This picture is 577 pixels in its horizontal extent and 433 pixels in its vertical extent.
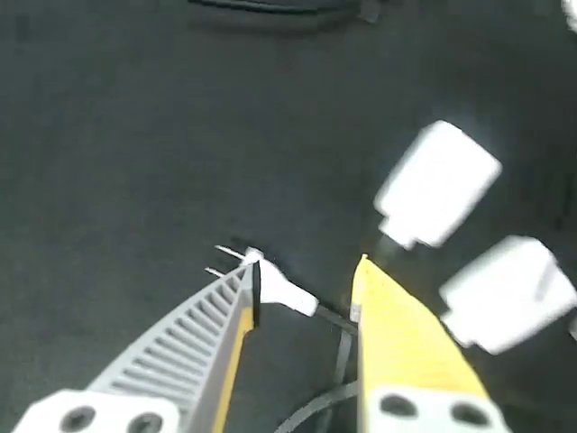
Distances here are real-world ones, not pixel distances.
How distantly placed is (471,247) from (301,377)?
0.346ft

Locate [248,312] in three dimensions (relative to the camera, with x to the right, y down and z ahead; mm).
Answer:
(-9, 28, 116)

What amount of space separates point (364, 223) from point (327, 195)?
2.3 cm

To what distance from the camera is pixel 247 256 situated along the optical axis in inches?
7.92

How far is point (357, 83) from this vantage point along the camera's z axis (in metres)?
0.199

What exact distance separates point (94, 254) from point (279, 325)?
0.317 ft

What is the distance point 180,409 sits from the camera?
74 mm

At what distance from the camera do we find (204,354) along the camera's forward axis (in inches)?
3.54

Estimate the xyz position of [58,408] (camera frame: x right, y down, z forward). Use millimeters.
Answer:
(-38, 34, 70)

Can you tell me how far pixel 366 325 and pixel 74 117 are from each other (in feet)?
0.560

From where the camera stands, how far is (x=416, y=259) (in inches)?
7.97

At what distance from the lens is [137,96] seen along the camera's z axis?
0.651 feet

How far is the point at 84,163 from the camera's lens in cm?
19.9

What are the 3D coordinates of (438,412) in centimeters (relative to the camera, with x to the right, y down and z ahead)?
(2.8, 3.5, 7.2)

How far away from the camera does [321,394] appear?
0.667 ft

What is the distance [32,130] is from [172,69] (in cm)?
7.3

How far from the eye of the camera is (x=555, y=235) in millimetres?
203

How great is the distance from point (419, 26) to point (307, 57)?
0.056 meters
